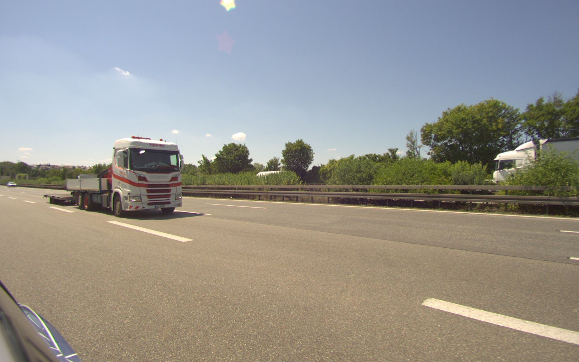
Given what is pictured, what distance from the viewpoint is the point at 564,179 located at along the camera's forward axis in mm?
11638

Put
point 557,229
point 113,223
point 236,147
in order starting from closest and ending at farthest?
point 557,229
point 113,223
point 236,147

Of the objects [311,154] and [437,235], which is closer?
[437,235]

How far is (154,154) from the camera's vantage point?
15564mm

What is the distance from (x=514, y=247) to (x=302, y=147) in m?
42.9

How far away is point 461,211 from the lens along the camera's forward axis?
44.8 ft

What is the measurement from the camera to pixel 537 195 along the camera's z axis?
12234 mm

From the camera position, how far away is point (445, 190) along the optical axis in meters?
14.9

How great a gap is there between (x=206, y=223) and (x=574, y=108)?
34508 millimetres

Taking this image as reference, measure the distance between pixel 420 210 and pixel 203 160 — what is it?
61.6 meters

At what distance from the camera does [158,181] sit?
15.6 m

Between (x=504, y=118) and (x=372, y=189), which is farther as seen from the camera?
(x=504, y=118)

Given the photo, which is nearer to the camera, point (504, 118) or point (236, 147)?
point (504, 118)

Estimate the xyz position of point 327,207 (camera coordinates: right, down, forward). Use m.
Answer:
(2.36, 1.51, 16.62)

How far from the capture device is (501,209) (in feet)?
45.4

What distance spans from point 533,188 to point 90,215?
1987 centimetres

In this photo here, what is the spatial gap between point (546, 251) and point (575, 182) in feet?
26.7

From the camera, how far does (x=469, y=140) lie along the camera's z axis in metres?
34.1

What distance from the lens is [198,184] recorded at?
29.7 meters

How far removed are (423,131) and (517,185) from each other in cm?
2686

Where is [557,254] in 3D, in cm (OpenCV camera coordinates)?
(527, 140, 582)

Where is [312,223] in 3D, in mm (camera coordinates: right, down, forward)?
(981, 1512, 10682)

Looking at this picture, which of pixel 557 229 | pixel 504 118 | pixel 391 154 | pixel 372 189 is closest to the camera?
pixel 557 229
